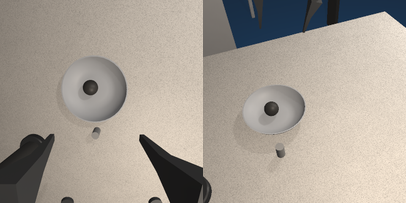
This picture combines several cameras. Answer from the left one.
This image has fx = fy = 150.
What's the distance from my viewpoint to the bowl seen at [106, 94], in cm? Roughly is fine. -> I'd say 40 cm.
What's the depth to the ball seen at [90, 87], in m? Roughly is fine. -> I'd estimate 0.36 m.
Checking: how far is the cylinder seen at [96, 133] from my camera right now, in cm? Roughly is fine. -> I'd say 39 cm.
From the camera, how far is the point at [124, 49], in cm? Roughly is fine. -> Around 37 cm.
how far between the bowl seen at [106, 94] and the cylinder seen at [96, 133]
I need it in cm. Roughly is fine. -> Somewhere around 11 cm.
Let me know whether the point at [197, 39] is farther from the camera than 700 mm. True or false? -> false
